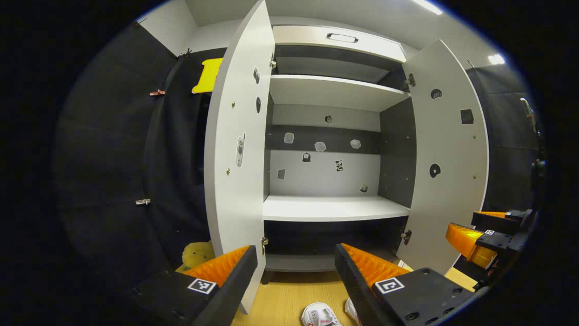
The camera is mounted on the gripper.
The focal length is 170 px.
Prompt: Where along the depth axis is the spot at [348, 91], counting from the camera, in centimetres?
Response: 51.5 cm

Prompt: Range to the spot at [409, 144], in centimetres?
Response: 45.8 cm

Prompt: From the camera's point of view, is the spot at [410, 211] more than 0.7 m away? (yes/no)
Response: no

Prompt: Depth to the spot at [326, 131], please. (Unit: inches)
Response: 27.0 in

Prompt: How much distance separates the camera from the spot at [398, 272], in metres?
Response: 0.070 m

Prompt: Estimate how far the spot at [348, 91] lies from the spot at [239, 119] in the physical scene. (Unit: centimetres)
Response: 45.1 cm

